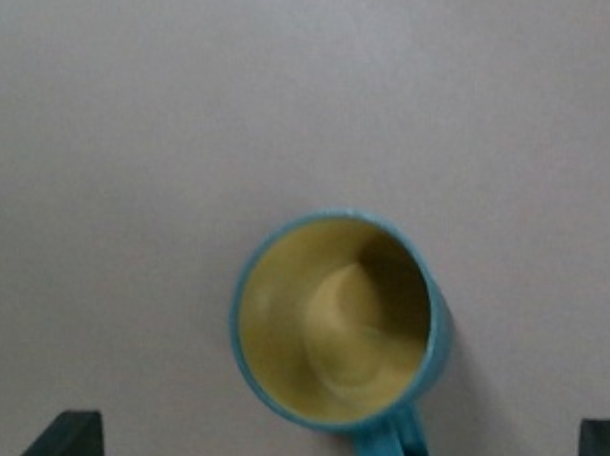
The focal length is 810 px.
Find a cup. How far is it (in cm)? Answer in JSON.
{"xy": [338, 313], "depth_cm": 40.0}
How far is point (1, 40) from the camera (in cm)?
48.2
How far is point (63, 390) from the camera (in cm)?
41.5
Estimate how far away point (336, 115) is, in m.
0.43
